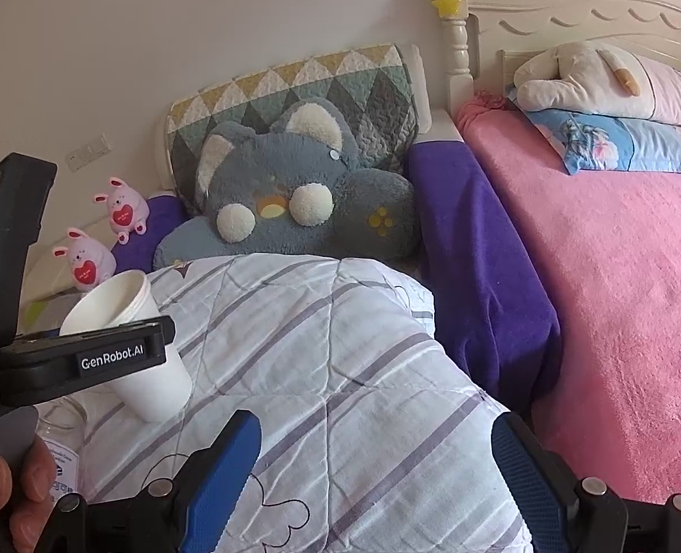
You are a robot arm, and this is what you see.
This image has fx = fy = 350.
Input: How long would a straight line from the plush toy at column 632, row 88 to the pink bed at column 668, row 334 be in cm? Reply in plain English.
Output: Around 64.6 centimetres.
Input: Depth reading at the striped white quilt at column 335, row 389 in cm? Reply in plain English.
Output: Roughly 21.3 centimetres.
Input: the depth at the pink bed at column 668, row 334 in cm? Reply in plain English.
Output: 30.8 centimetres.
